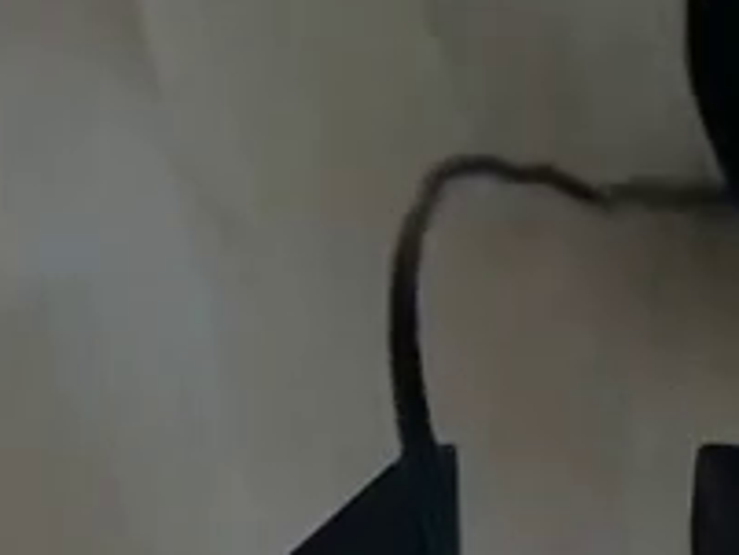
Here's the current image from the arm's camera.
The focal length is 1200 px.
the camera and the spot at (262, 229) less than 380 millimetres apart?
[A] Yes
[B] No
[A] Yes
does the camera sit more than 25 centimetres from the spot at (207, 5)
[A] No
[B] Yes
[A] No
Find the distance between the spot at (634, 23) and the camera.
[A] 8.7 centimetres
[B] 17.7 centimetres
[B] 17.7 centimetres
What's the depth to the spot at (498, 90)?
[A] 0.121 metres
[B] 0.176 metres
[B] 0.176 metres
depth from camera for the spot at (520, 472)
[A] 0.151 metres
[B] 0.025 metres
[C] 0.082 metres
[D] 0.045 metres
[A] 0.151 metres
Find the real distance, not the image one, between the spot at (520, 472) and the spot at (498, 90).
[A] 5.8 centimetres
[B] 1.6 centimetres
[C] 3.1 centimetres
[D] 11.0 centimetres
[A] 5.8 centimetres
